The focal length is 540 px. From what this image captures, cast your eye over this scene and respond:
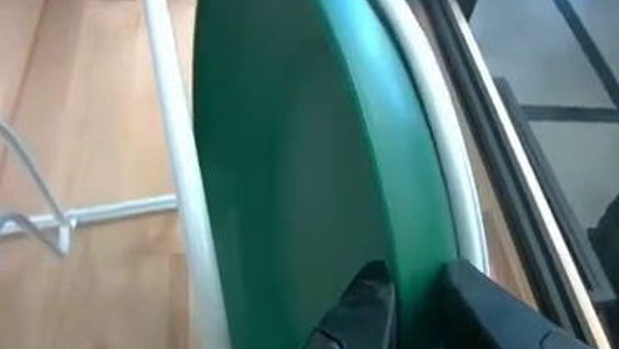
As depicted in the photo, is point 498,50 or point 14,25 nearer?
point 14,25

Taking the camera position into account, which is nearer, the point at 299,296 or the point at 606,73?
the point at 299,296

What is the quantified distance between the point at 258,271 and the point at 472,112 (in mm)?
289

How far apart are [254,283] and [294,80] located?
0.301 feet

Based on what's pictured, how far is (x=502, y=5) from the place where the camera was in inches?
82.96

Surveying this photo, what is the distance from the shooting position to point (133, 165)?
1.309ft

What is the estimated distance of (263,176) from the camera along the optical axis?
22.8 cm

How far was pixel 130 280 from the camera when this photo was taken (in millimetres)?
343

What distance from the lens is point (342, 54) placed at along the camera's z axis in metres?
0.10

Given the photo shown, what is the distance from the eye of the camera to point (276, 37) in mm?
190

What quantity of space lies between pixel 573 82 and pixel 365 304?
79.60 inches

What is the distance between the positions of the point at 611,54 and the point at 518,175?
192.0cm

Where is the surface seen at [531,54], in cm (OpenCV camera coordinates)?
(82.0, -44.6, 192.6)

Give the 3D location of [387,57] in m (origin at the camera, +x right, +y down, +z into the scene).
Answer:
(0.016, -0.024, 0.111)

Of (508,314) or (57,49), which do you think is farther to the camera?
(57,49)

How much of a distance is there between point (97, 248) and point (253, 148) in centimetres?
17.5

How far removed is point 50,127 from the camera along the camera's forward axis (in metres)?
0.41

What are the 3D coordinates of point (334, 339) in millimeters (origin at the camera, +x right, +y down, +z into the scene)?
(3, 22, 72)

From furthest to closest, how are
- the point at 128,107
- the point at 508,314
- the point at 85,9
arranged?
the point at 85,9, the point at 128,107, the point at 508,314

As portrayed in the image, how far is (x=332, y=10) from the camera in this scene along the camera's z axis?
11.0 cm

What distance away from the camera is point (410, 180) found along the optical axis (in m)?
0.10

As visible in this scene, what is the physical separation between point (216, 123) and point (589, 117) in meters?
1.79

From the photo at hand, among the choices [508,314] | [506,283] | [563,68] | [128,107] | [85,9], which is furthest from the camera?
[563,68]
